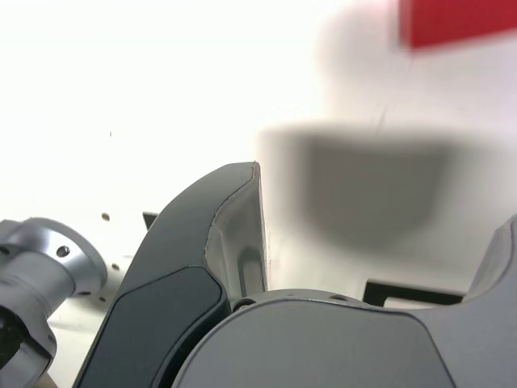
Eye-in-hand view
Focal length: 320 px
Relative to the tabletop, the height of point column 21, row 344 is 9 centimetres.
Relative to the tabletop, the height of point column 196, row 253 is 14 centimetres.
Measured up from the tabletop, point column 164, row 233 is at 13 centimetres.
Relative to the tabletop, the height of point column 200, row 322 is 15 centimetres.
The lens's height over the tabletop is 19 centimetres.
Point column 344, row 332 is 15 centimetres above the tabletop.
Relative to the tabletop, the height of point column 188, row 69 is 0 centimetres.
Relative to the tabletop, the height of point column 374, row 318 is 15 centimetres.
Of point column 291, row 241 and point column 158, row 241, point column 291, row 241 is lower.
